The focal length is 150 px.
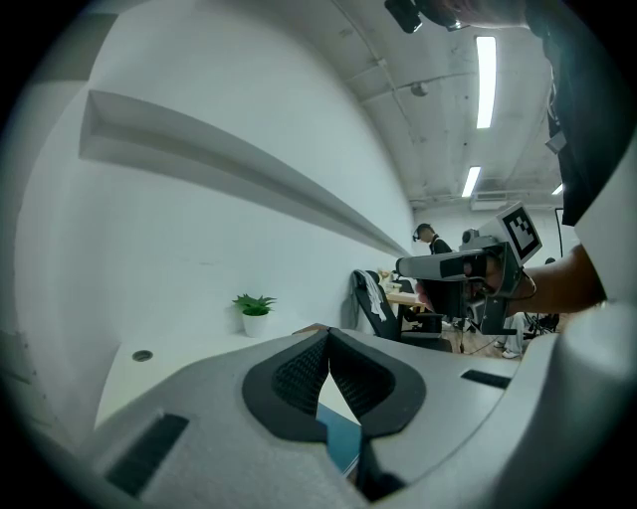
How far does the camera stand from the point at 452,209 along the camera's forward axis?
3434 millimetres

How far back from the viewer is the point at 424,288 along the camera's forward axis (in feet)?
0.597

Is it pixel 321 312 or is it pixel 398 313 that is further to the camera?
pixel 398 313

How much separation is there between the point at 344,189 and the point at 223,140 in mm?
755

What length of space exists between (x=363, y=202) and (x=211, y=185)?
1080 mm

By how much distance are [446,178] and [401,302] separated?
129.19 inches

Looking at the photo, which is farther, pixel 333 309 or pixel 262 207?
pixel 333 309

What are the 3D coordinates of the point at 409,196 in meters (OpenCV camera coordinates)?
(2.387, -1.567, 3.623)

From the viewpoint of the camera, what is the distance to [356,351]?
75 mm

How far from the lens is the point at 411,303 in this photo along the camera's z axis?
140.7 cm

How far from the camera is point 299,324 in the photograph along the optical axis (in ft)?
2.748

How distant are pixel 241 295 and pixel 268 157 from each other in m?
0.596

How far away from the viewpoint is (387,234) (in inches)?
68.47

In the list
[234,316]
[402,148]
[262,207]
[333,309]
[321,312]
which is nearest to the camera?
[234,316]

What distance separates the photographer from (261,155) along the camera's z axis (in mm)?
526

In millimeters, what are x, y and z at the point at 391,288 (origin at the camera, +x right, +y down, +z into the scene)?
(934, 473, 1886)

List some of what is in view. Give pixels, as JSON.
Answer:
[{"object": "notebook", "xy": [342, 441]}]

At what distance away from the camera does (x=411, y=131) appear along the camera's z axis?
70.73 inches
